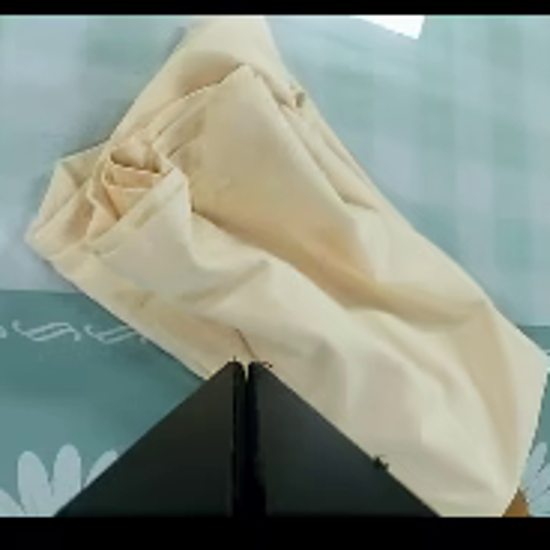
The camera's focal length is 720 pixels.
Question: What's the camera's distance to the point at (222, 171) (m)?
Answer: 0.377 metres

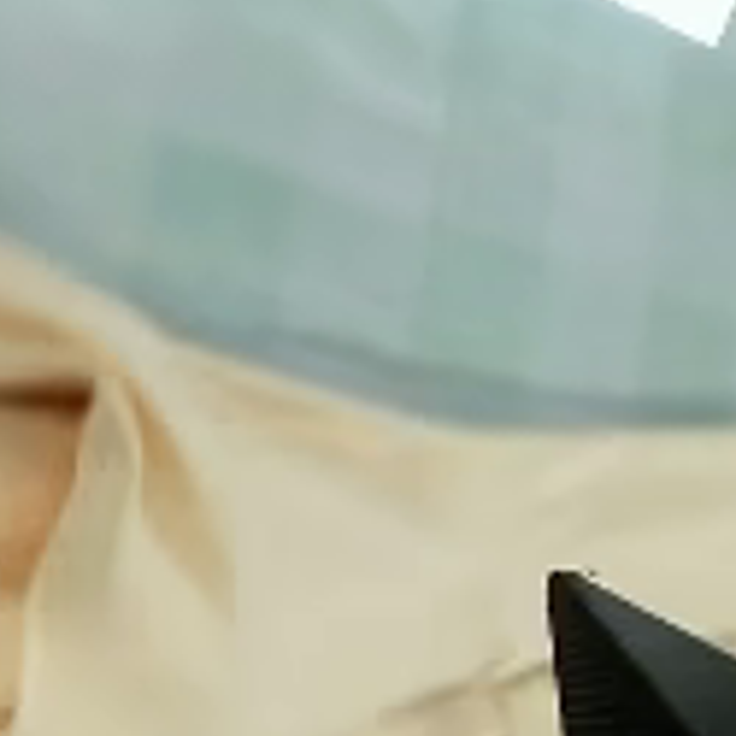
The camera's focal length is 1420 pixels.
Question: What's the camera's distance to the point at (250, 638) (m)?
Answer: 0.321 metres

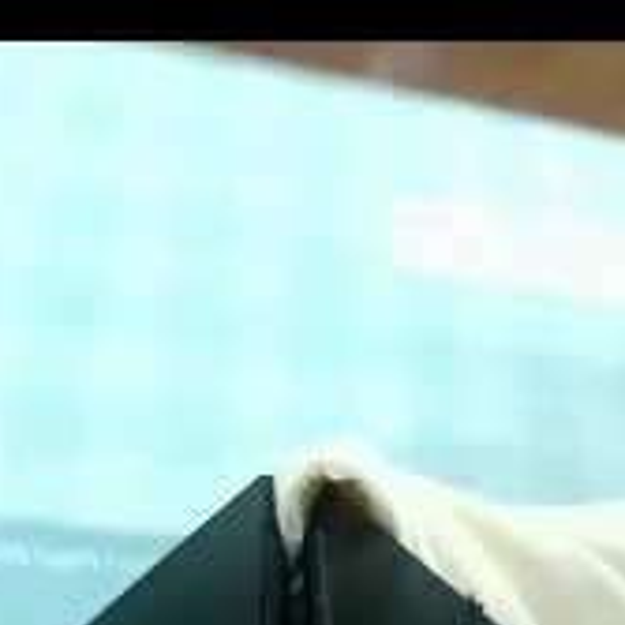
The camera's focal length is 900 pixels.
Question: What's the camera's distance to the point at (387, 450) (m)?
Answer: 0.531 metres

